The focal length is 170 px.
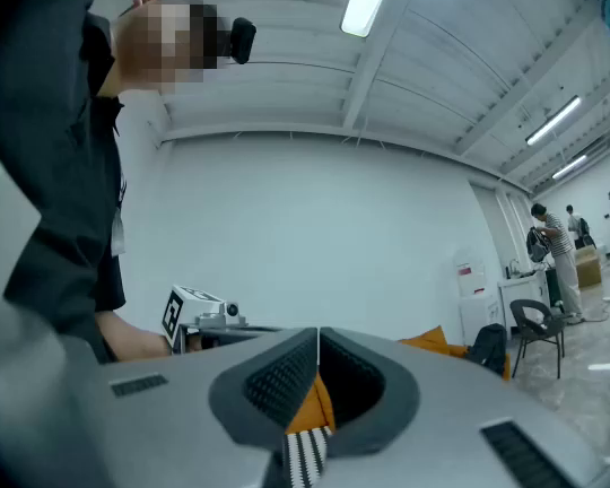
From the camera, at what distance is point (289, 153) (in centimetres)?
159.4

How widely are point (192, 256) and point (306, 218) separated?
0.94 m

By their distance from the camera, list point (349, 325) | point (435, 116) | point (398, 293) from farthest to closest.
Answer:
point (435, 116) → point (398, 293) → point (349, 325)

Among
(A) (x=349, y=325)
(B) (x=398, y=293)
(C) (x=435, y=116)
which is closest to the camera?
(A) (x=349, y=325)

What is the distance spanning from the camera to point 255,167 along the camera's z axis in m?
1.49

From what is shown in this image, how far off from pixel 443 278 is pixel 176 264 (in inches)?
91.44

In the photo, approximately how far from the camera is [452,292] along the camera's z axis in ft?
4.22

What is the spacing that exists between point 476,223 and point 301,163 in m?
2.38

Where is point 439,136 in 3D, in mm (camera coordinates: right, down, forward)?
(1846, -1519, 1710)

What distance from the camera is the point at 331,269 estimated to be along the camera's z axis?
49.49 inches

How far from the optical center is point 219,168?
1455 mm

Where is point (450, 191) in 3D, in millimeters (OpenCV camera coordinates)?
(1904, -705, 1746)

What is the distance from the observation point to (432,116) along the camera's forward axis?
145.6 centimetres

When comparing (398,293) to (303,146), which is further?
(303,146)

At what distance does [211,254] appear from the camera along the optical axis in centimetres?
120.0

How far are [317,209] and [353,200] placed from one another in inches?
13.86

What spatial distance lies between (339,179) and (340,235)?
591mm

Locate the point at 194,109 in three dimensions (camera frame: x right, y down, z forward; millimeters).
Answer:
(-1121, -1337, 1283)

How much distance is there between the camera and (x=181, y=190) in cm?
134.9

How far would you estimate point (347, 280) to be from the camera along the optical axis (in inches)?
48.81

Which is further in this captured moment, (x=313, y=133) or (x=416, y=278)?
(x=313, y=133)

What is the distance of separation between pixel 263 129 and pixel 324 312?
1745 millimetres
